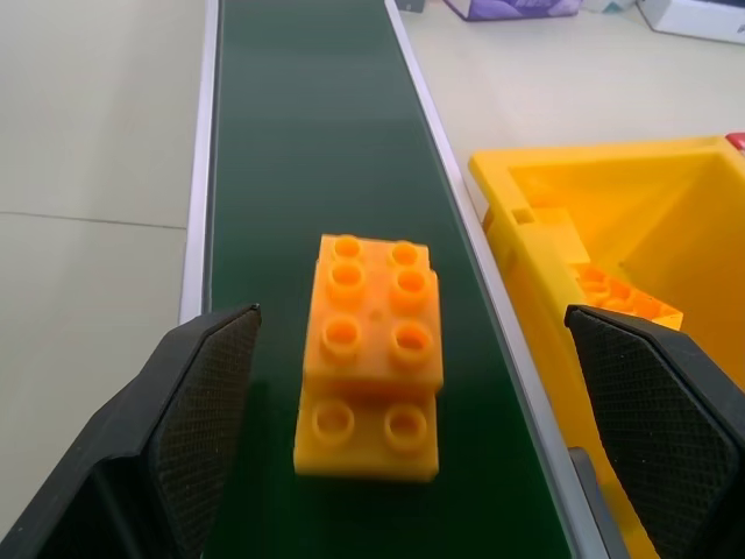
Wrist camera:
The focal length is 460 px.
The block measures 1.1 inches across.
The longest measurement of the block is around 2.2 inches.
